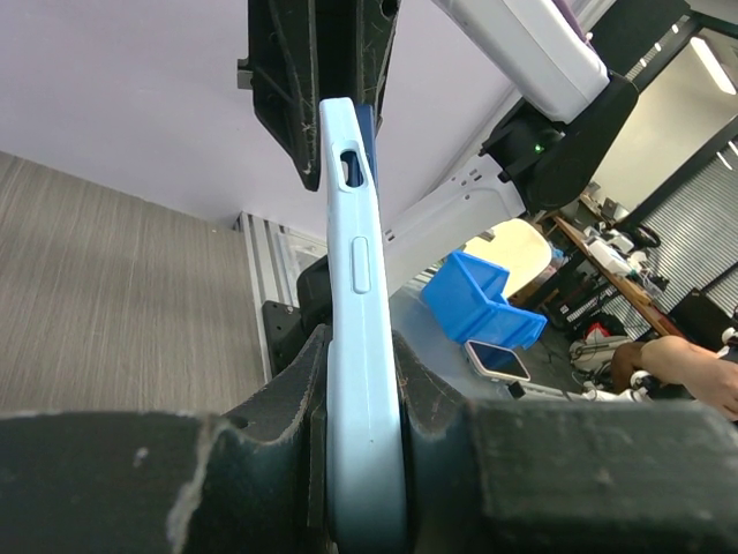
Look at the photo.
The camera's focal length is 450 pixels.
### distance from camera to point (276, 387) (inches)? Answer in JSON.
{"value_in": 3.6}

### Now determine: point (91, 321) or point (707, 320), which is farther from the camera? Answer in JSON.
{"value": "point (707, 320)"}

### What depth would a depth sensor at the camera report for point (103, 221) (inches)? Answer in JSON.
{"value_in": 21.8}

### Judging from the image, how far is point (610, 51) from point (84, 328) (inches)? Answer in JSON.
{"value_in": 36.5}

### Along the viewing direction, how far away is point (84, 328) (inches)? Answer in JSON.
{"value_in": 17.1}

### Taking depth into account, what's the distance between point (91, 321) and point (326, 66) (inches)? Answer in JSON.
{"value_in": 14.3}

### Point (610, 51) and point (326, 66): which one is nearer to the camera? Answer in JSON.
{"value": "point (326, 66)"}

